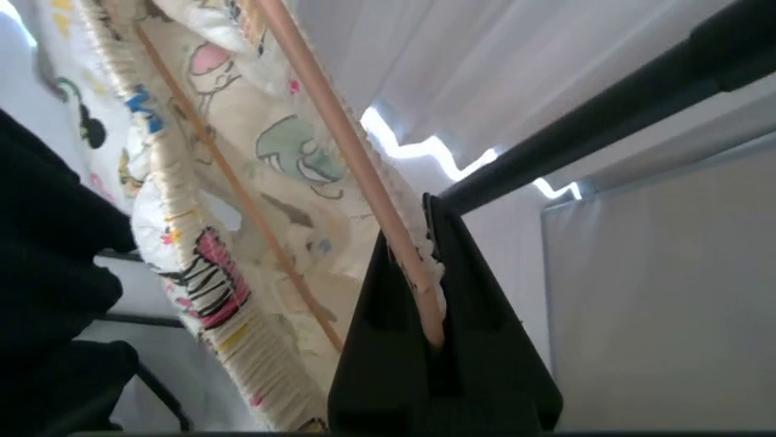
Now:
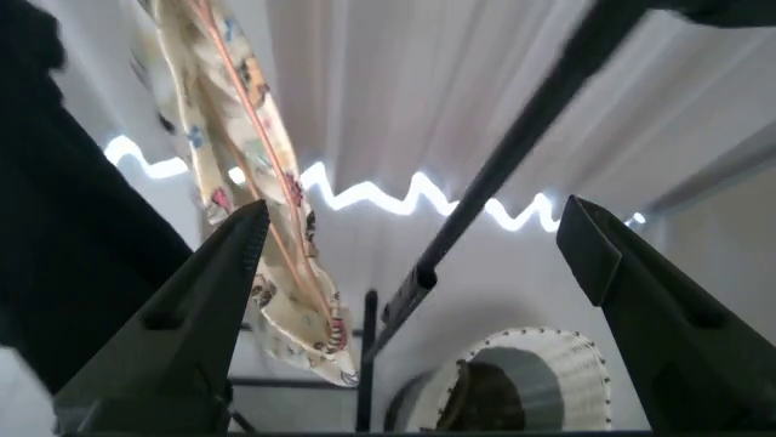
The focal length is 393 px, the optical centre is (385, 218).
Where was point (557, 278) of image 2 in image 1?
[490, 235]
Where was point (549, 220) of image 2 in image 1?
hidden
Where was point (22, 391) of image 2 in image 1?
out of view
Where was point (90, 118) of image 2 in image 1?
out of view
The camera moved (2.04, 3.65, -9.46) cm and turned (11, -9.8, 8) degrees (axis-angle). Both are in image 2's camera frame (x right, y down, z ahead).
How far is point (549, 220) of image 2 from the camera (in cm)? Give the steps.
Match in image 1: hidden, so can't triangulate
Depth by eye ≈ 139.2 cm
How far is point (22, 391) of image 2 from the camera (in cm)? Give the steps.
Match in image 1: out of view, so can't triangulate
Depth by eye ≈ 97.5 cm
